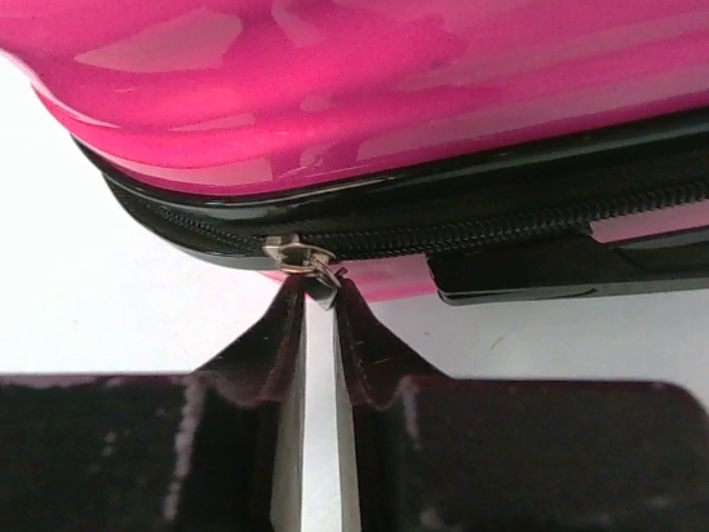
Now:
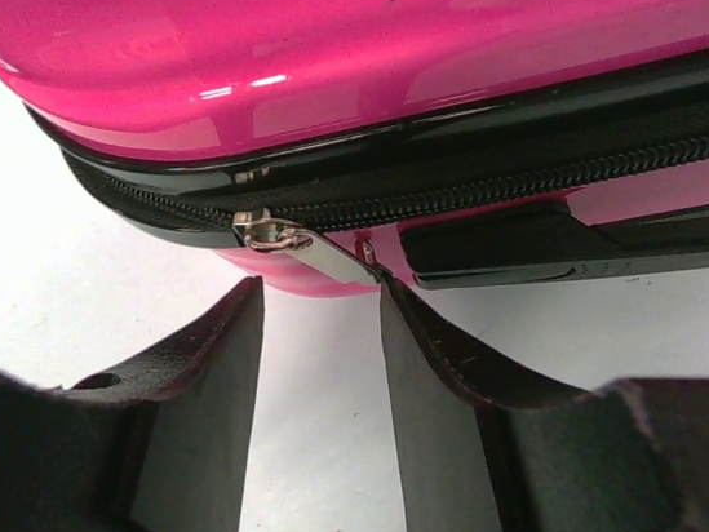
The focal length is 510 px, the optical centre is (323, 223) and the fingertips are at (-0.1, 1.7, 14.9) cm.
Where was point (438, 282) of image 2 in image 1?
[463, 300]
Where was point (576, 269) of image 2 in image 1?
[597, 289]
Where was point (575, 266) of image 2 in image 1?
[595, 287]
